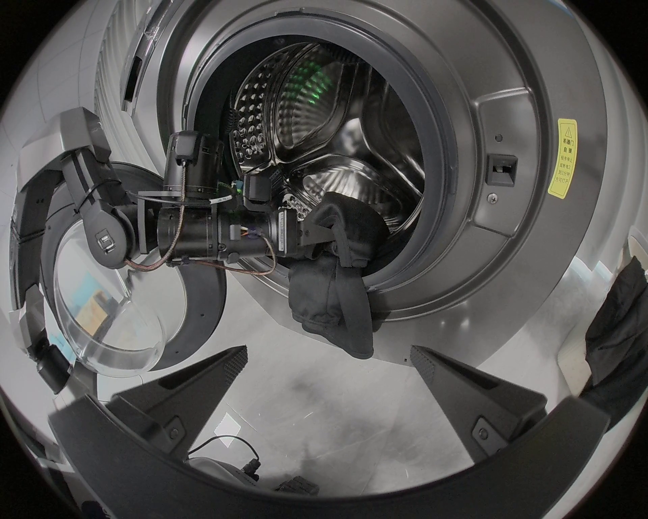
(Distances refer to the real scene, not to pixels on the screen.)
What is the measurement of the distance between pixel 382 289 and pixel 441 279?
0.079 m

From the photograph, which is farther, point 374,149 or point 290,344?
point 290,344

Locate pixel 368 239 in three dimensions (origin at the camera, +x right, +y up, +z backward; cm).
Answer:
(5.5, 2.5, -21.2)

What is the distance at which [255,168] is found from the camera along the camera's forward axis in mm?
450

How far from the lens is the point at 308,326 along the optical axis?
0.880 feet

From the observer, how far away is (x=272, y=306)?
0.455 m

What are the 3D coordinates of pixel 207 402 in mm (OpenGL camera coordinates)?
(-52, -64, -55)

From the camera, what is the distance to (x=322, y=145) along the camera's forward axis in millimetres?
385

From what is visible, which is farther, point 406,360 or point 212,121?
point 406,360

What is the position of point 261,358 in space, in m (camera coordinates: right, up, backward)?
(-0.217, -0.341, -0.536)

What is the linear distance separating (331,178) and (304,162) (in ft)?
0.284

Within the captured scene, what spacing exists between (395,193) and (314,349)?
50.2cm

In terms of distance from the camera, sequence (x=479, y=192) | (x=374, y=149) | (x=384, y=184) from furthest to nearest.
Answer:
(x=384, y=184) > (x=374, y=149) > (x=479, y=192)

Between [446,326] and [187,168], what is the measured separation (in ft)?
1.120

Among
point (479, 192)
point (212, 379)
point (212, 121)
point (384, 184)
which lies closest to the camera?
point (212, 379)

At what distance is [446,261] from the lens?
0.148 metres

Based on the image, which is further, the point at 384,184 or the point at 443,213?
the point at 384,184

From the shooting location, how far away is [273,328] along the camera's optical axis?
612mm

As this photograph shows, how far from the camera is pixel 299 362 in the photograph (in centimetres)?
49.1

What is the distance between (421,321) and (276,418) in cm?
47.4

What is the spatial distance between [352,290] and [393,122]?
0.346 meters

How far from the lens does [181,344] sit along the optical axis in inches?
11.85

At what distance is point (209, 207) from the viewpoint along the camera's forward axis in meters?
0.147
